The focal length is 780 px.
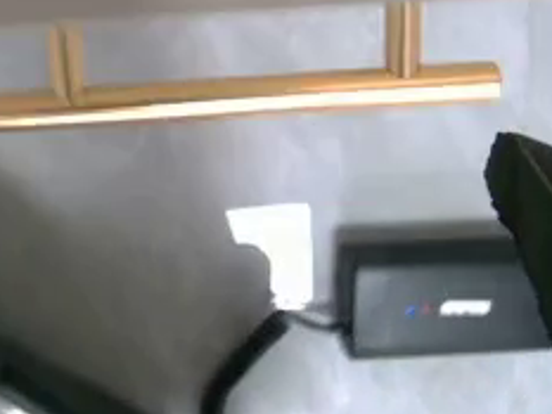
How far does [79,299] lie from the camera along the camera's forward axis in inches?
27.94

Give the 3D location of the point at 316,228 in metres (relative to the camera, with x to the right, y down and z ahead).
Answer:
(0.033, 0.019, 0.722)

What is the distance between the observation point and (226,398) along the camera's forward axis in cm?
74.0

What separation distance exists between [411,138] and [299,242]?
13.6 centimetres

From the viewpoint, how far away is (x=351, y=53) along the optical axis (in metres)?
0.66

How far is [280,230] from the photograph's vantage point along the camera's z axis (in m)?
0.72

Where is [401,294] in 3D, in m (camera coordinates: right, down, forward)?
(0.105, 0.076, 0.704)

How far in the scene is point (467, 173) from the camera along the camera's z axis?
72.4cm

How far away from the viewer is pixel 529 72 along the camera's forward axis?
2.297ft

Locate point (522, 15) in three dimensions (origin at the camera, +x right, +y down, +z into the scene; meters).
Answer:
(0.203, -0.162, 0.685)

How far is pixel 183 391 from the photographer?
762 mm

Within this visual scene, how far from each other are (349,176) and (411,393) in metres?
0.22

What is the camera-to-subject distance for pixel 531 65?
0.70 m

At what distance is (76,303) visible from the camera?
71.1 cm

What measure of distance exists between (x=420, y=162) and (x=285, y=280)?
0.16 metres
